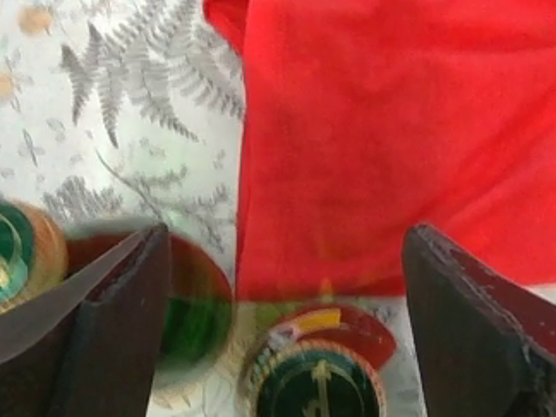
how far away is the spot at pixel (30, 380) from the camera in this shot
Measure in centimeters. 8
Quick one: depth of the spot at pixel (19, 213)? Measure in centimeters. 15
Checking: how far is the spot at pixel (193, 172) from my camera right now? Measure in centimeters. 35
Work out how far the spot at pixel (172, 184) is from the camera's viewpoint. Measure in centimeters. 35
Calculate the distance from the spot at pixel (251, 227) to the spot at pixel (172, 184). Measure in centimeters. 5
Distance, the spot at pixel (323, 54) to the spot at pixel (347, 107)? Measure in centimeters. 3
